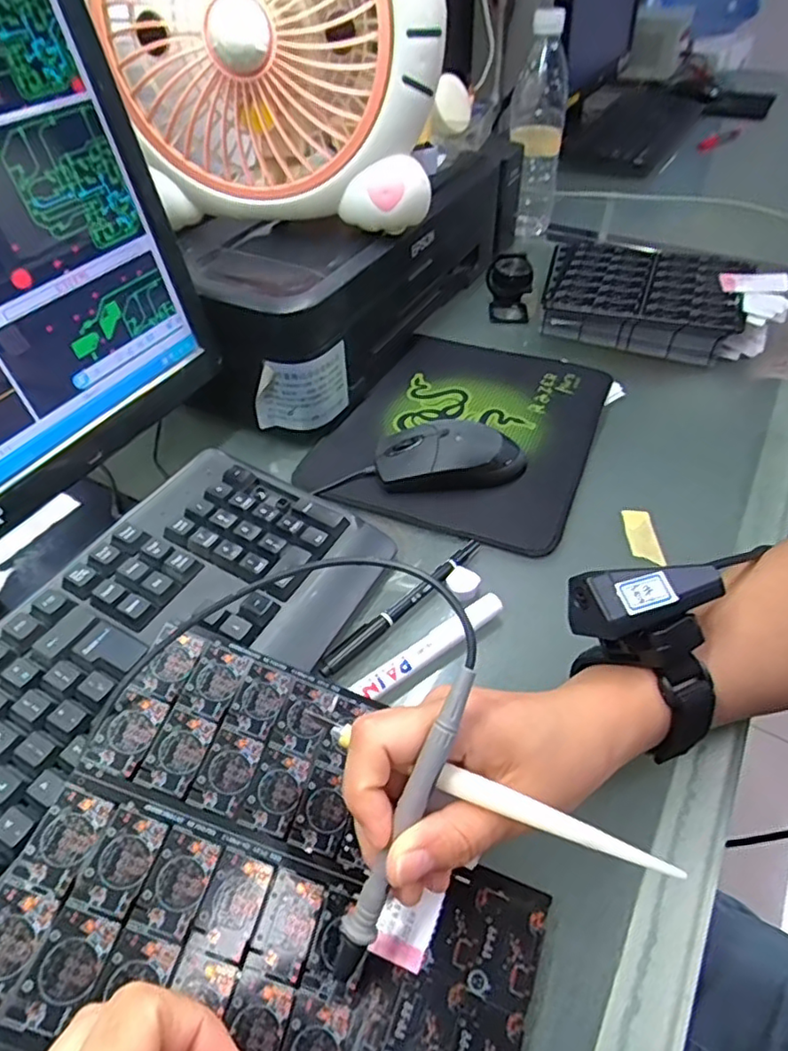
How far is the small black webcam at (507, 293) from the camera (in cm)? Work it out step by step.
Edges: (509, 253), (509, 324)
True size ≈ 7.7 cm
Size in the image = 324 - 253 = 71 px
Focal length ≈ 620 px
Depth = focal length · true size / size in the image = 620 · 7.7 / 71 = 67.2 cm
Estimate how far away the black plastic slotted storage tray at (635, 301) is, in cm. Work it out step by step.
Edges: (543, 290), (745, 324)
True size ≈ 21.9 cm
Size in the image = √((745 - 543)² + (324 - 290)²) = 205 px
Depth = focal length · true size / size in the image = 620 · 21.9 / 205 = 66.2 cm
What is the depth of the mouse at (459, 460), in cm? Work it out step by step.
Edges: (373, 465), (526, 457)
True size ≈ 11.8 cm
Size in the image = √((526 - 373)² + (465 - 457)²) = 153 px
Depth = focal length · true size / size in the image = 620 · 11.8 / 153 = 47.8 cm
